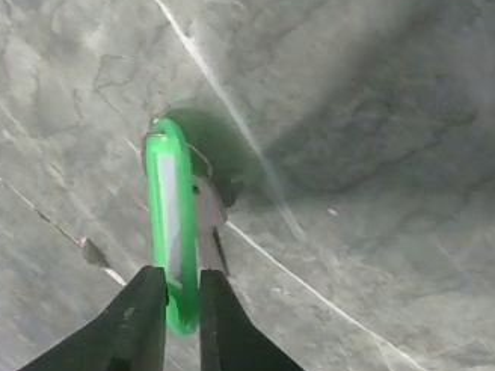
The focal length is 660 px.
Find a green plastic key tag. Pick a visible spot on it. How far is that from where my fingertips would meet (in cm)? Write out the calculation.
Where the fingertips would meet: at (181, 278), depth ≈ 14.9 cm
Green plastic key tag: at (169, 183), depth ≈ 14.2 cm
Forward = object depth - fingertip depth = 14.2 - 14.9 = -0.7 cm
Right of the fingertips ≈ -0.2 cm
Down from the fingertips ≈ -2.1 cm
Total distance = √(forward² + right² + down²) = √((-0.7)² + (-0.2)² + (-2.1)²) = 2.2 cm
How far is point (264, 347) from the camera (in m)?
0.09
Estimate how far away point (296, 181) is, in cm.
14.0
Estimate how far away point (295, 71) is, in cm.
11.7
